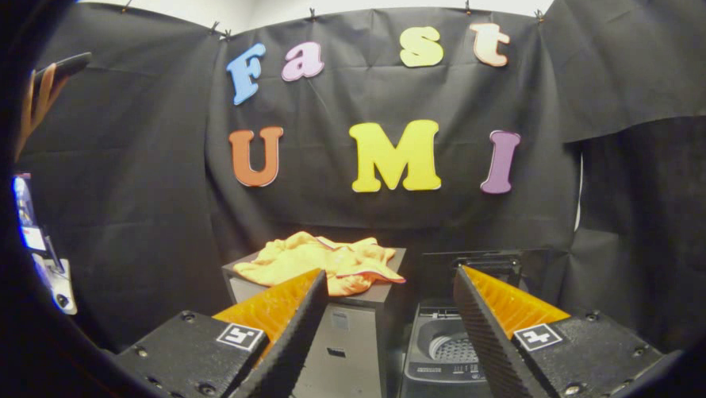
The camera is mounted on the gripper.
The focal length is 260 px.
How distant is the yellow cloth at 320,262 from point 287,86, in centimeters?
Approximately 91.0 centimetres.
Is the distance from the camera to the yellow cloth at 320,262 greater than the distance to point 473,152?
No.
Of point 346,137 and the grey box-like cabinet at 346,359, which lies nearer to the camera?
The grey box-like cabinet at 346,359.
